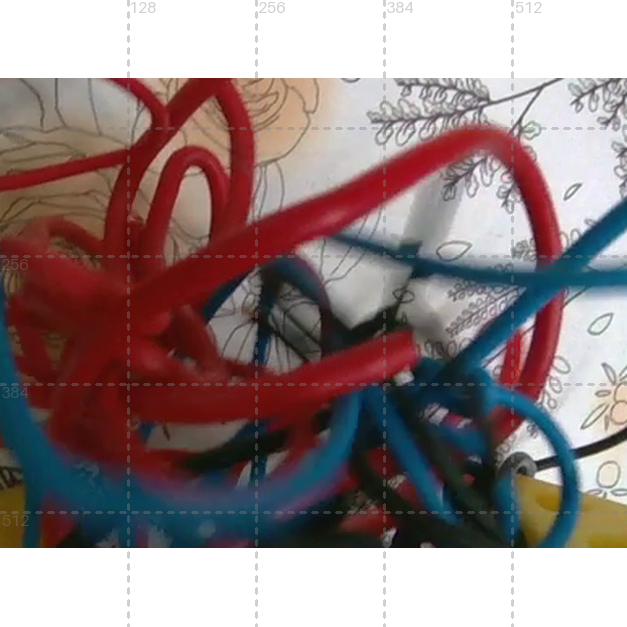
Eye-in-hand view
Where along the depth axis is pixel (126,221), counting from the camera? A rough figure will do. 9 cm
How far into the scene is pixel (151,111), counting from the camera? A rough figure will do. 9 cm
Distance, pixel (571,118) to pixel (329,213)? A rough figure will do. 9 cm
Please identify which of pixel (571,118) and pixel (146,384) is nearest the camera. pixel (146,384)
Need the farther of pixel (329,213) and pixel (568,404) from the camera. pixel (568,404)
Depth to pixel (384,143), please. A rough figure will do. 11 cm
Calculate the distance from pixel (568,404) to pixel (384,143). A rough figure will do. 6 cm
